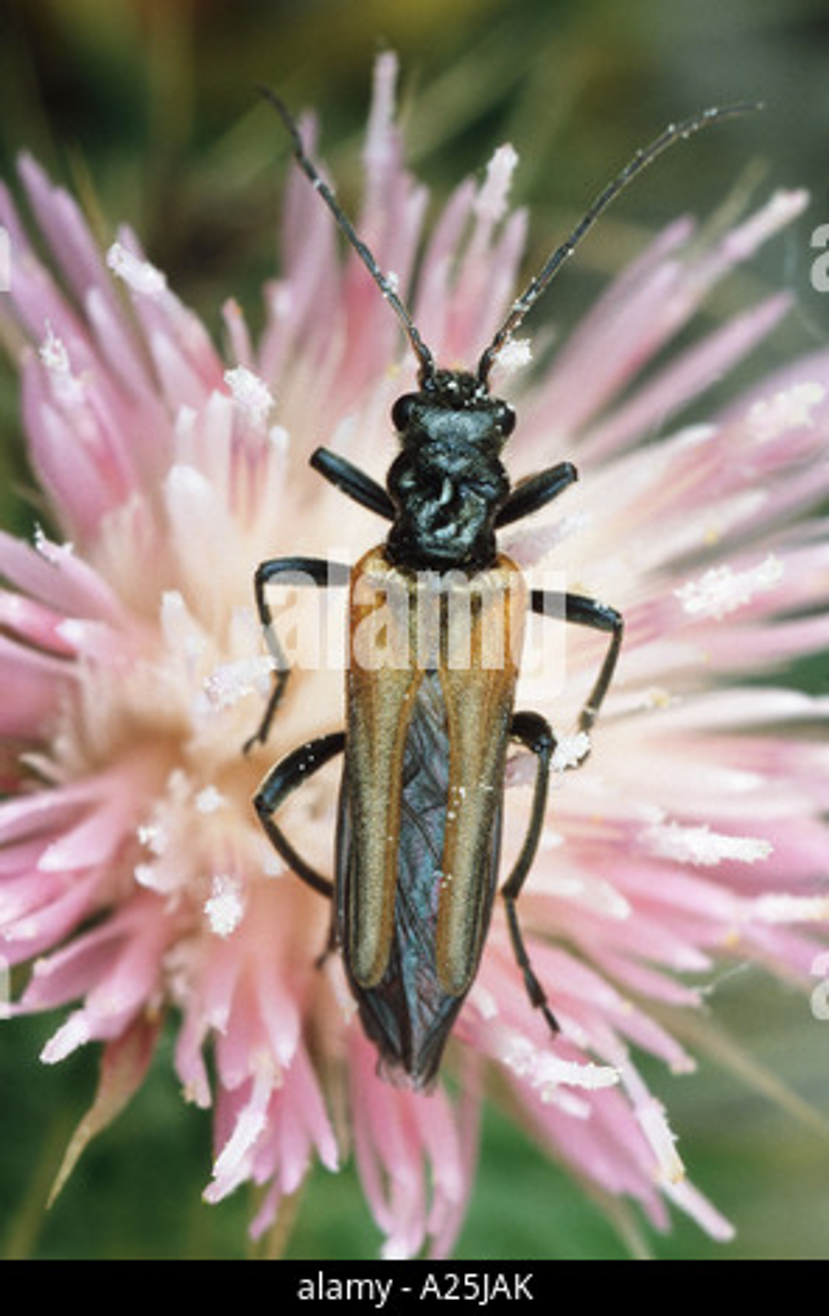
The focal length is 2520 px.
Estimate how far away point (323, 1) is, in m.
0.04
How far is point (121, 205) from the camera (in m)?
0.04
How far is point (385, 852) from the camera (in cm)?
3.4
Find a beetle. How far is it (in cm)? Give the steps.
Location: (432, 687)
Edge pixels: (399, 1082), (634, 158)
Size in pixels = sqrt((634 - 399)**2 + (1082 - 158)**2) = 953 px
Actual size ~ 1.3 cm
Depth = focal length * actual size / size in pixels = 2520 * 1.3 / 953 = 3.4 cm
